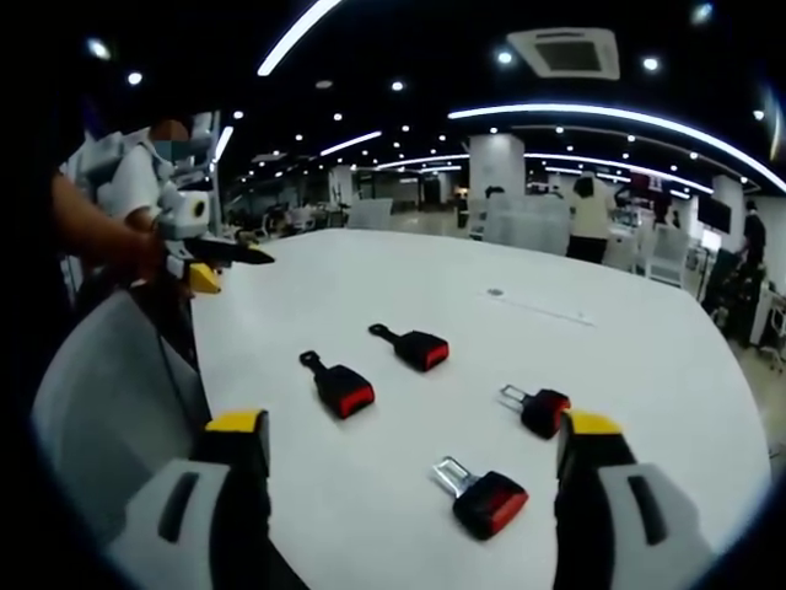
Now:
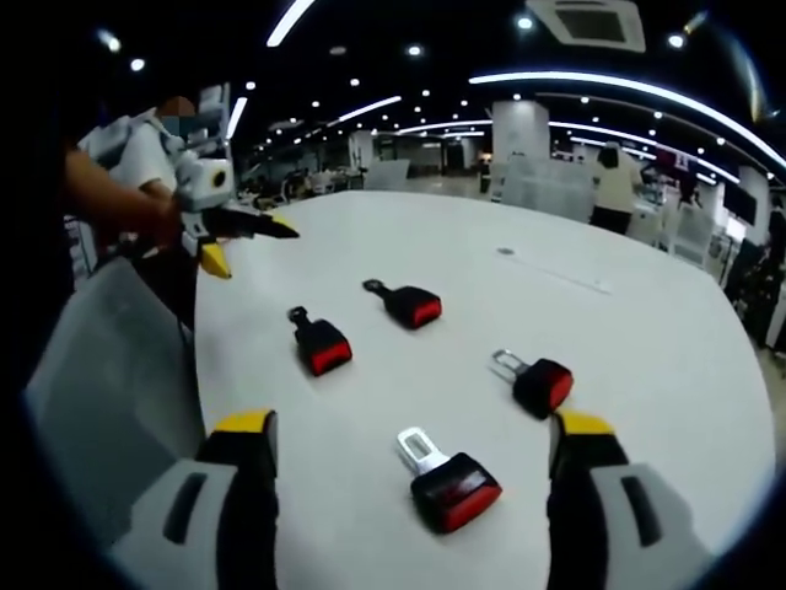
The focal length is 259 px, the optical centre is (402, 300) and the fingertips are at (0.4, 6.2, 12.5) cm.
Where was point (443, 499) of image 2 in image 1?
[485, 509]
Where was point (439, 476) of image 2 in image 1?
[476, 492]
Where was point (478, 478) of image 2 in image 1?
[509, 489]
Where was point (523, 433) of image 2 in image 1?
[534, 452]
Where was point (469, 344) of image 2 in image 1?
[476, 382]
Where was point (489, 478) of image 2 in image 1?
[518, 488]
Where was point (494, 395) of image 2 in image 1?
[505, 423]
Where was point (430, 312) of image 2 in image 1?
[439, 355]
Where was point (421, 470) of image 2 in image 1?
[458, 491]
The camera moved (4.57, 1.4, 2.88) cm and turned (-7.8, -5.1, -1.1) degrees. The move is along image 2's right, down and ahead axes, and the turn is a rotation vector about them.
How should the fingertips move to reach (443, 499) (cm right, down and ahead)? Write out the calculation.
Same point in image 1: (485, 509)
Lens distortion: too large to triangulate
Depth ≈ 12.3 cm
Right of the camera ≈ 2.5 cm
Down from the camera ≈ 12.2 cm
Offset = (right, down, depth) - fingertips = (2.5, 12.2, 12.3) - (0.4, 6.2, 12.5) = (2.1, 6.0, -0.2) cm
If I closed now, would that point be between the fingertips? no
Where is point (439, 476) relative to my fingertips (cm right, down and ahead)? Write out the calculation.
Same point in image 1: (476, 492)
Lens distortion: too large to triangulate
Depth ≈ 13.8 cm
Right of the camera ≈ 2.4 cm
Down from the camera ≈ 11.3 cm
Offset = (right, down, depth) - fingertips = (2.4, 11.3, 13.8) - (0.4, 6.2, 12.5) = (2.0, 5.1, 1.3) cm
If I closed now, would that point be between the fingertips? no
